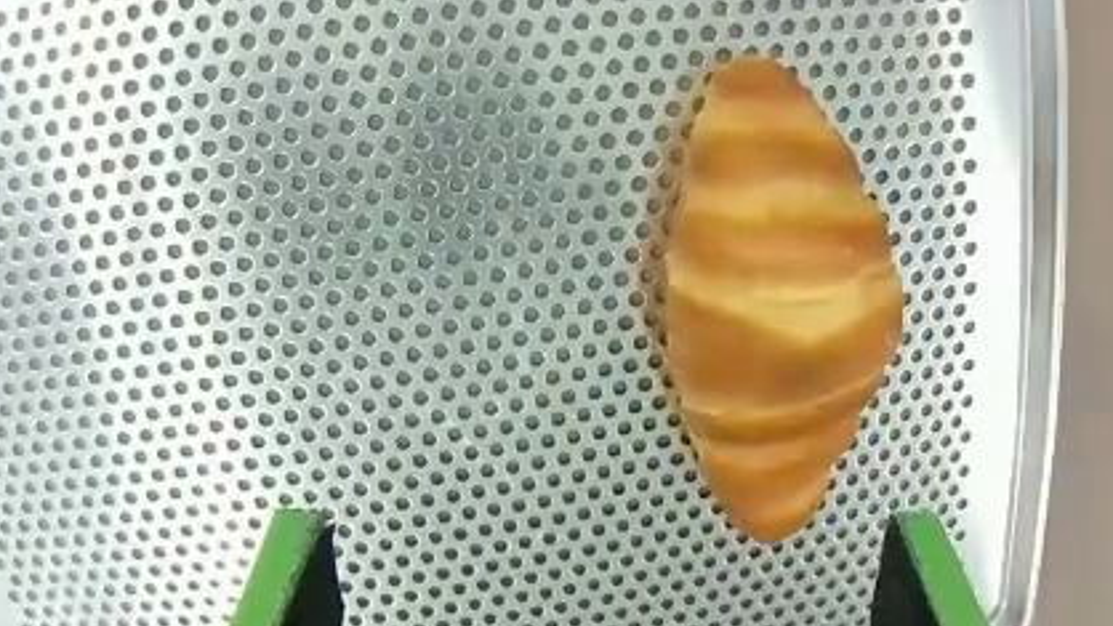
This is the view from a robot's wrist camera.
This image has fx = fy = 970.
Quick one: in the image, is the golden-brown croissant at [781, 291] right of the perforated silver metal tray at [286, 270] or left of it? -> right
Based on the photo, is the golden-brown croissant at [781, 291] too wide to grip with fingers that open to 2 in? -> yes
